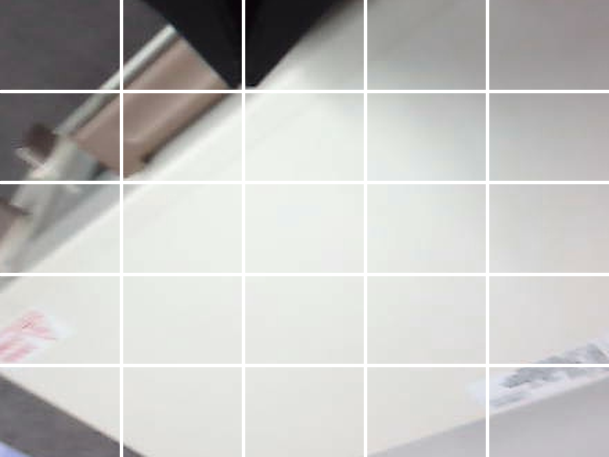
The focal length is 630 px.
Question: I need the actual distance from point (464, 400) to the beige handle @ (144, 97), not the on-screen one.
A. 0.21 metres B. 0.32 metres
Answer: A

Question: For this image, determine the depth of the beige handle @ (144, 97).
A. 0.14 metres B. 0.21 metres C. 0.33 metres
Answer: B

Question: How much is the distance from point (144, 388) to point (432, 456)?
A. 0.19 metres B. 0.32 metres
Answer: B

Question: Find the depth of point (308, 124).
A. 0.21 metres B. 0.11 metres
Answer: A

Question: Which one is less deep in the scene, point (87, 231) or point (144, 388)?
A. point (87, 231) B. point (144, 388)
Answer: A

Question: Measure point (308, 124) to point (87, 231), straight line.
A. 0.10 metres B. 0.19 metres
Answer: A

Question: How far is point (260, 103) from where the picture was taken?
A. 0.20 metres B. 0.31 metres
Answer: A

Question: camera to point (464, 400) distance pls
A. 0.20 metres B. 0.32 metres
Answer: B

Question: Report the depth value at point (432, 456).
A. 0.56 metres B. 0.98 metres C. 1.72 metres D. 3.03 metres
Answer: A

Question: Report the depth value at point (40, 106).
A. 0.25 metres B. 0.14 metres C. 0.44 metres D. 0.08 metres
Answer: C

